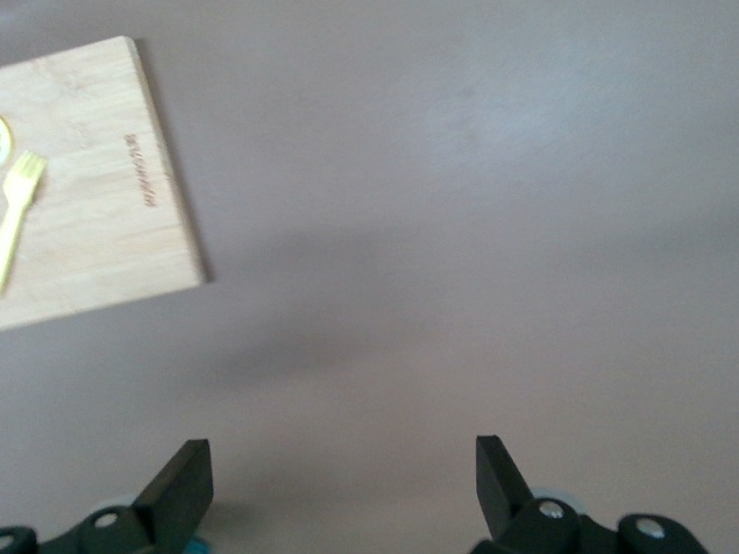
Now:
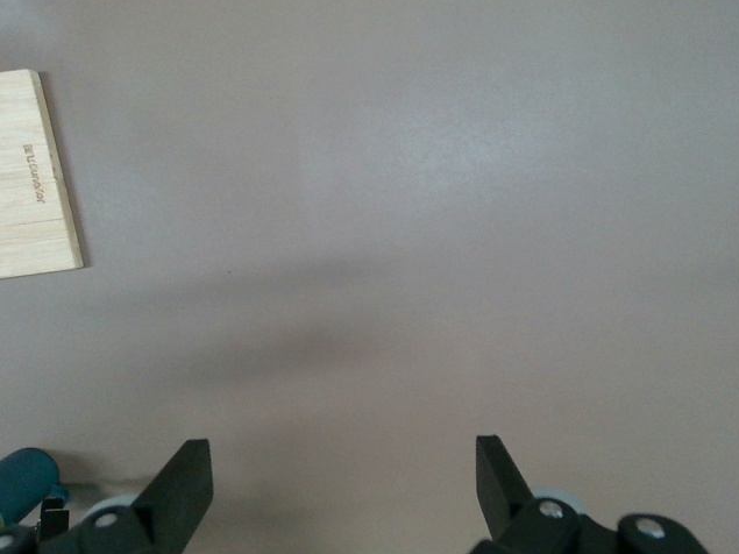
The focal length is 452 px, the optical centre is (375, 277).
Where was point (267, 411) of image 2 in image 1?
[439, 440]
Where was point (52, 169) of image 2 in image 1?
[162, 163]
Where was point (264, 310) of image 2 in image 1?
[434, 318]
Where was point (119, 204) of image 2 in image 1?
[244, 200]
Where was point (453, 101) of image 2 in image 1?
[688, 18]
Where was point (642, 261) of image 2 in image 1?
out of view
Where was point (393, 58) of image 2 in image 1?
out of view
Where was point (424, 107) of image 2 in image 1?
[646, 31]
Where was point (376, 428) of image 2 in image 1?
[576, 452]
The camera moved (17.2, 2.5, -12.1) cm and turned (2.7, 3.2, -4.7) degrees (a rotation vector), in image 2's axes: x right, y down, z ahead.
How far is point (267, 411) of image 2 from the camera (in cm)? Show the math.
Match in image 1: (439, 440)
Lens distortion: small
Corrected for the turn = (439, 440) rotated by (-2.7, -3.2, 4.7) degrees = (400, 467)
Parallax in x = 400 - 267 = 133 px
Pixels from centre = 400 - 375 = 25 px
Depth = (focal length * move right - pixels from centre * move ahead) / parallax = (452 * 17.2 - 25 * (-12.1)) / 133 = (7774.4 - (-302.5)) / 133 = 8076.9 / 133 = 60.7 cm
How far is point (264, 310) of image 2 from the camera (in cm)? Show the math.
Match in image 1: (434, 318)
Lens distortion: small
Corrected for the turn = (434, 318) rotated by (-2.7, -3.2, 4.7) degrees = (404, 343)
Parallax in x = 404 - 264 = 140 px
Pixels from centre = 404 - 375 = 29 px
Depth = (focal length * move right - pixels from centre * move ahead) / parallax = (452 * 17.2 - 29 * (-12.1)) / 140 = (7774.4 - (-350.9)) / 140 = 8125.3 / 140 = 58.0 cm
